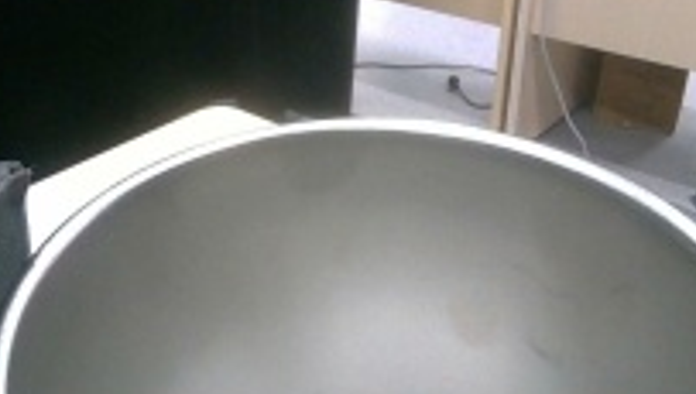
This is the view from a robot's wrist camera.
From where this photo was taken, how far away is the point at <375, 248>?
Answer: It's about 0.135 metres away.
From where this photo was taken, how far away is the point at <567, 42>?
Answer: It's about 1.798 metres away.
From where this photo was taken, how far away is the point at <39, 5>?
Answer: It's about 1.007 metres away.
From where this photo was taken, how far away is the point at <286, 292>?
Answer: It's about 0.132 metres away.
